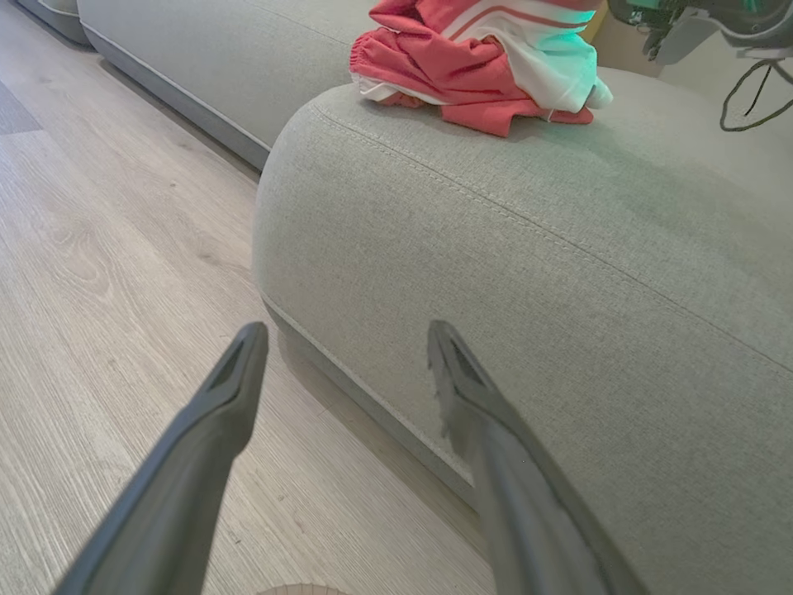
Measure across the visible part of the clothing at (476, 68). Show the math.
Real span ≈ 20.6 cm
Edges: (349, 68), (596, 68)
Span in pixels = 596 - 349 = 247 px
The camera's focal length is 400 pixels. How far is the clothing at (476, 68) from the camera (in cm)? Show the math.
Depth = focal length · real span / span in pixels = 400 · 20.6 / 247 = 33.4 cm
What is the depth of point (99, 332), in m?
0.531
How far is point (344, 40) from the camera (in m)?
0.622
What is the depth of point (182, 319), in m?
0.577
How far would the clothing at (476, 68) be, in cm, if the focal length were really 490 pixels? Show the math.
Depth = focal length · real span / span in pixels = 490 · 20.6 / 247 = 40.9 cm
